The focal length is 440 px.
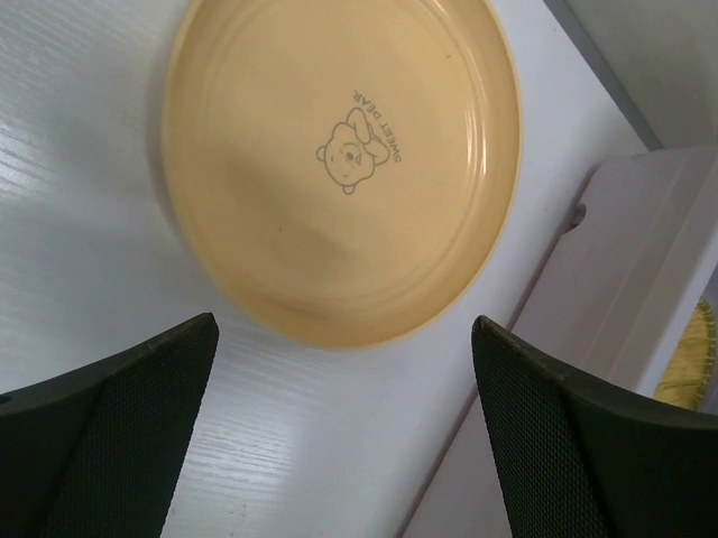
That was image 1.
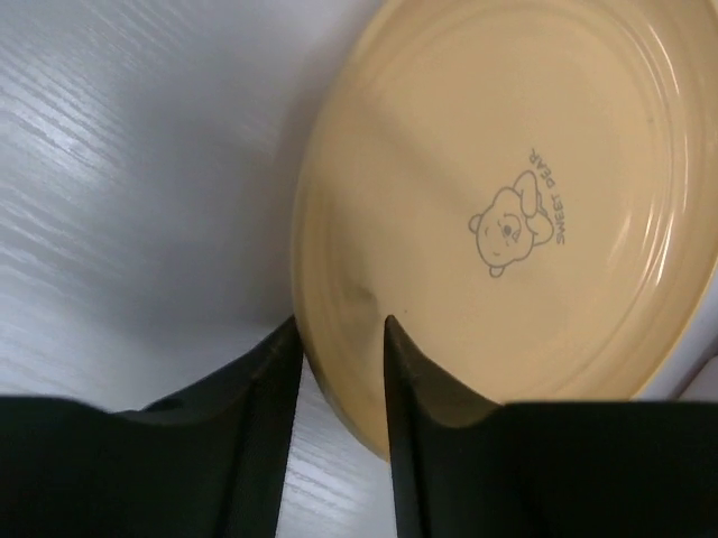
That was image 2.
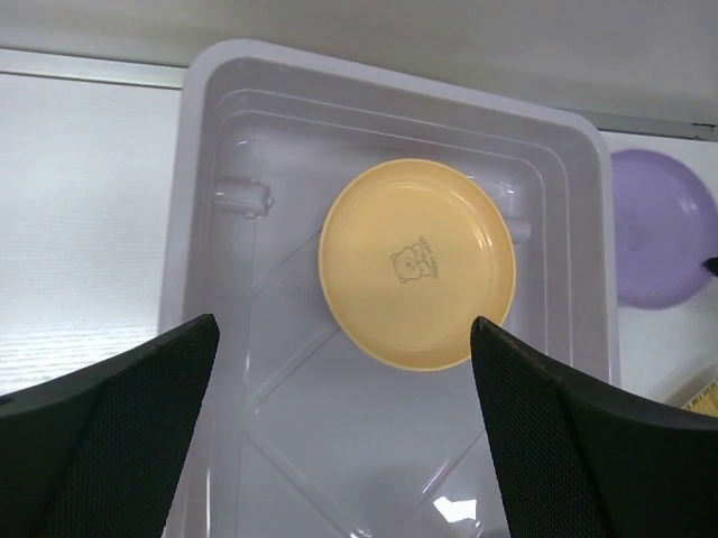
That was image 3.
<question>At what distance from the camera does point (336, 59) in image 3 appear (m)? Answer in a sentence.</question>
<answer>Its depth is about 0.346 metres.</answer>
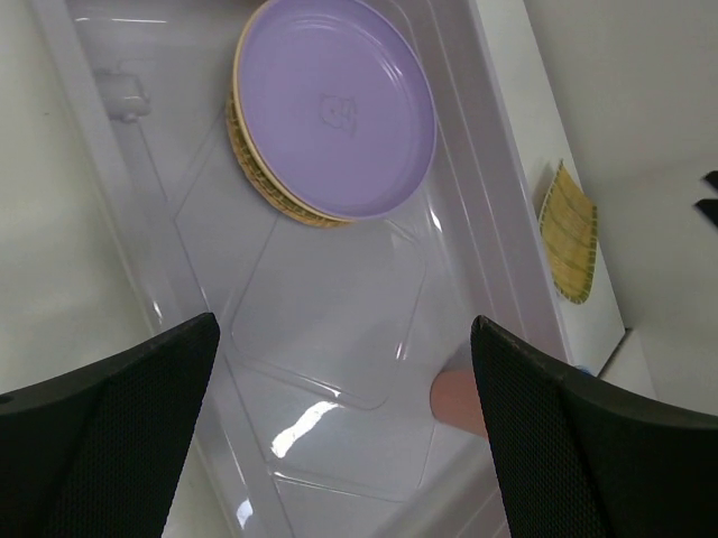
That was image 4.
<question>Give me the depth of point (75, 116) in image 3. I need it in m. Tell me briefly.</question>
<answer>0.385 metres.</answer>
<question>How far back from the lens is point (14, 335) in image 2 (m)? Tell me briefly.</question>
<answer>0.119 metres, roughly.</answer>
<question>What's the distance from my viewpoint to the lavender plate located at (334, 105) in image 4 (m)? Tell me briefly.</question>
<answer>Maybe 0.396 metres.</answer>
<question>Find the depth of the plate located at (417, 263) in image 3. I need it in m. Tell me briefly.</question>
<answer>0.437 metres, roughly.</answer>
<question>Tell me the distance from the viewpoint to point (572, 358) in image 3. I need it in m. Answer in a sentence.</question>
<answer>It's 0.439 metres away.</answer>
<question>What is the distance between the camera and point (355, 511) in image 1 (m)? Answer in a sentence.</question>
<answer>The camera is 0.287 metres from point (355, 511) in image 1.</answer>
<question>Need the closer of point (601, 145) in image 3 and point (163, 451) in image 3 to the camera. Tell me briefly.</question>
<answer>Point (163, 451) in image 3, I think.</answer>
